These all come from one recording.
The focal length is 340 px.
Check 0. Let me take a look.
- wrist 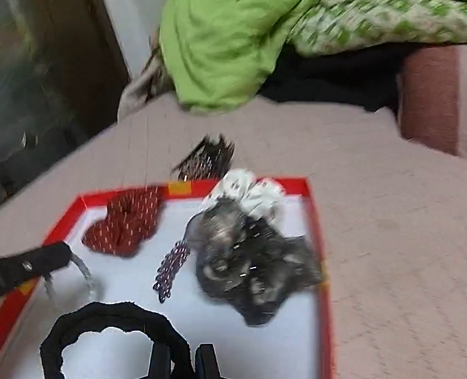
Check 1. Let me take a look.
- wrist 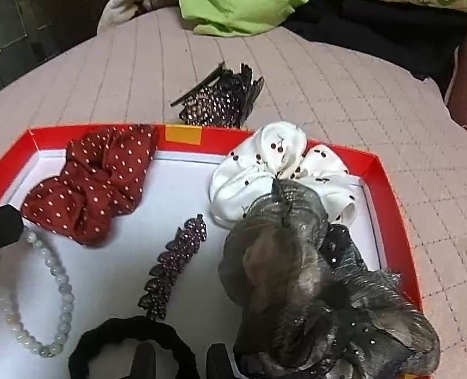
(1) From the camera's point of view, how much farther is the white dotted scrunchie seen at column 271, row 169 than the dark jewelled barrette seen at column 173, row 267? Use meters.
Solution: 0.029 meters
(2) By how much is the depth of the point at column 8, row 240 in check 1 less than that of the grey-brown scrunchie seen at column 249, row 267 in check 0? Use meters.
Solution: 0.092 meters
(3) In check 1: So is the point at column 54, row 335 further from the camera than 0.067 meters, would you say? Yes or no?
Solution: yes
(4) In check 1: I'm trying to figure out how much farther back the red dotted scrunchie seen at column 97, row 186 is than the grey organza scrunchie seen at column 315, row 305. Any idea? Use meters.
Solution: 0.067 meters
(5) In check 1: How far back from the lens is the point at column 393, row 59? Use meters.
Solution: 0.419 meters
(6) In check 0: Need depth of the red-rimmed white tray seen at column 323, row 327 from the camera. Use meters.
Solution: 0.202 meters
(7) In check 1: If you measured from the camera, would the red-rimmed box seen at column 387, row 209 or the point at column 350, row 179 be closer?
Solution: the red-rimmed box seen at column 387, row 209
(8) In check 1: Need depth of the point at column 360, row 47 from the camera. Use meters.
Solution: 0.422 meters
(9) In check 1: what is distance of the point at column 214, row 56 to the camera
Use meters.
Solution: 0.386 meters
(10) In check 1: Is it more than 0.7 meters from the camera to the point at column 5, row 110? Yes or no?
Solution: no
